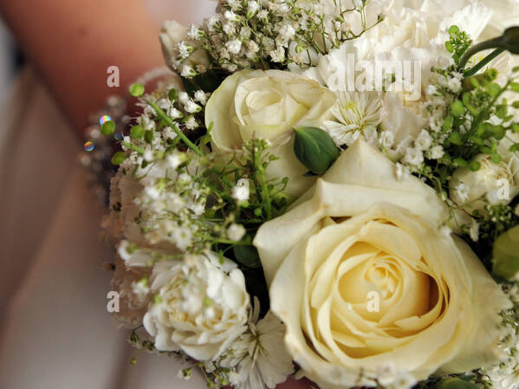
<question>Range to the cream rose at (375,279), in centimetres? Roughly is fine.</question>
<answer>33</answer>
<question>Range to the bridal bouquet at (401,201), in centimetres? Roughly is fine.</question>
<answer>33</answer>
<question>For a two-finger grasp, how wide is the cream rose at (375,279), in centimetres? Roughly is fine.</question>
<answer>8</answer>
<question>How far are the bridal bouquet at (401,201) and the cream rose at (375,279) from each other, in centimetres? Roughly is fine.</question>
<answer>3</answer>
